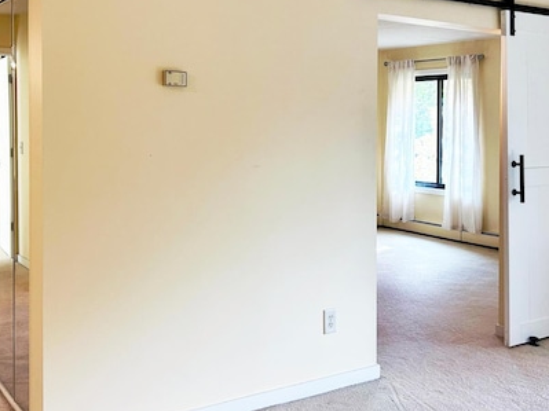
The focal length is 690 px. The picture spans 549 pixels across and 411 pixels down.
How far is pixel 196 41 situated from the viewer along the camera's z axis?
10.3ft

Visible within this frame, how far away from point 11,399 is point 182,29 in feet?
6.57

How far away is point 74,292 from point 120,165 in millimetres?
571

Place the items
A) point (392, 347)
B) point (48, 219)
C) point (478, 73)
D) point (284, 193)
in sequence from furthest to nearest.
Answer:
point (478, 73)
point (392, 347)
point (284, 193)
point (48, 219)

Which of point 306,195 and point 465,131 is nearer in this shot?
point 306,195

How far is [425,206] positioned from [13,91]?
691cm

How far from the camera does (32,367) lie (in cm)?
293

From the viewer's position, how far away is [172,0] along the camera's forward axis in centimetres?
305

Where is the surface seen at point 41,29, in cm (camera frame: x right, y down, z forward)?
(-94, -71, 273)

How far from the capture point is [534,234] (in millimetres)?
4668

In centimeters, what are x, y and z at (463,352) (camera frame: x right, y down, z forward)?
(116, 91, 443)

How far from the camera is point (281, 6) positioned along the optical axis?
11.2 ft

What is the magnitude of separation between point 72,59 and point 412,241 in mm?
6511

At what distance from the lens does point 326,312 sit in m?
3.69

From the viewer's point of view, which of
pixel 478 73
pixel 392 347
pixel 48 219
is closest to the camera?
pixel 48 219

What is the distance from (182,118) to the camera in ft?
10.2

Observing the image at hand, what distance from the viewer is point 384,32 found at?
25.2 ft

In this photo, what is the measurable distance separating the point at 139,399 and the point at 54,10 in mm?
1717

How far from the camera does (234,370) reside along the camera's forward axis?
11.1ft

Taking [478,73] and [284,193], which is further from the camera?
[478,73]

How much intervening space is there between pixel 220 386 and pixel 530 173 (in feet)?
8.32

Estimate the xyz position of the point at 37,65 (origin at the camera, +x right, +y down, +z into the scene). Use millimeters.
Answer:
(-979, -581, 2783)

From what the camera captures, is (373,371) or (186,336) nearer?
(186,336)
